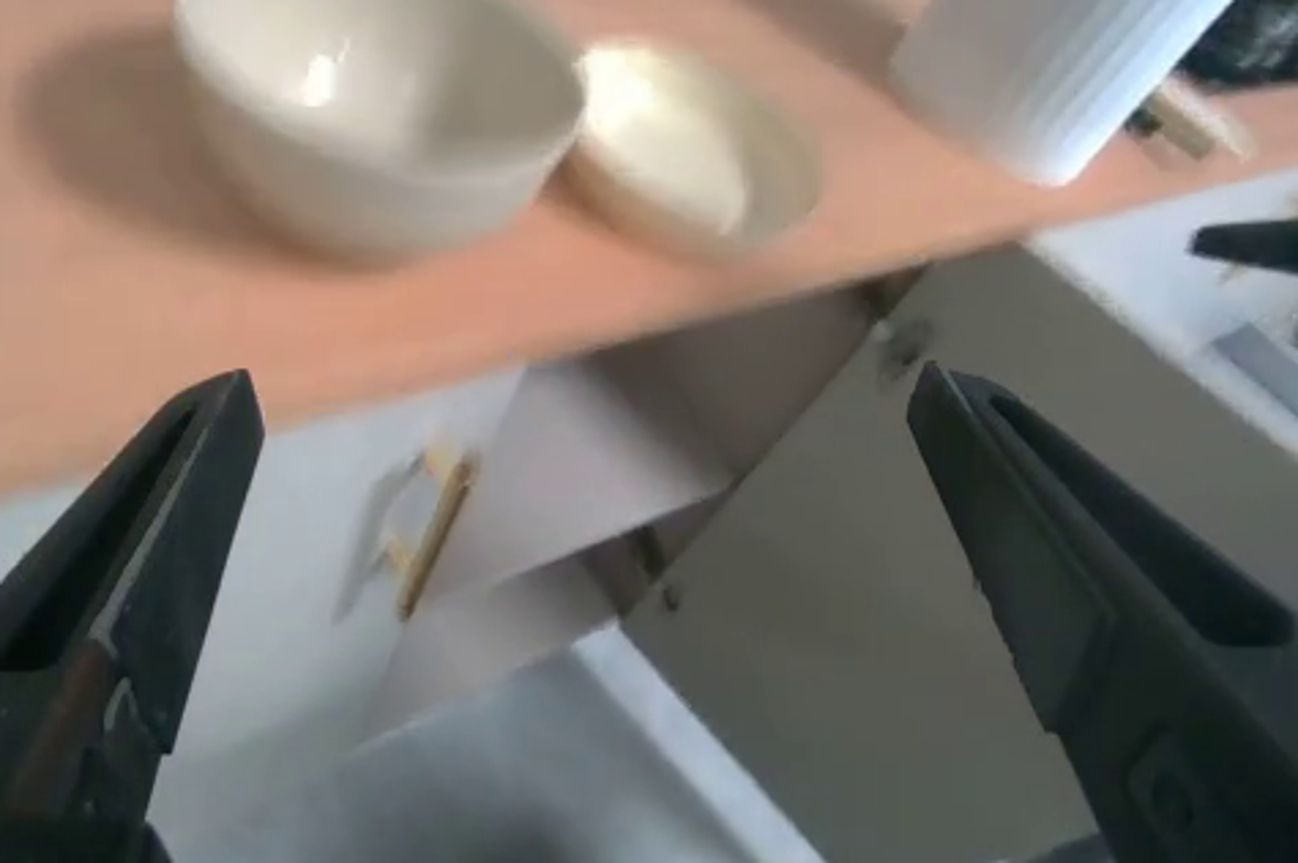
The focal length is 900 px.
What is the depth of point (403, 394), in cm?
30.3
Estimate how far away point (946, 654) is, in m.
0.724
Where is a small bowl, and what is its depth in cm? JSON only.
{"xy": [392, 83], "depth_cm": 36.9}
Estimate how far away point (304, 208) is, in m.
0.290
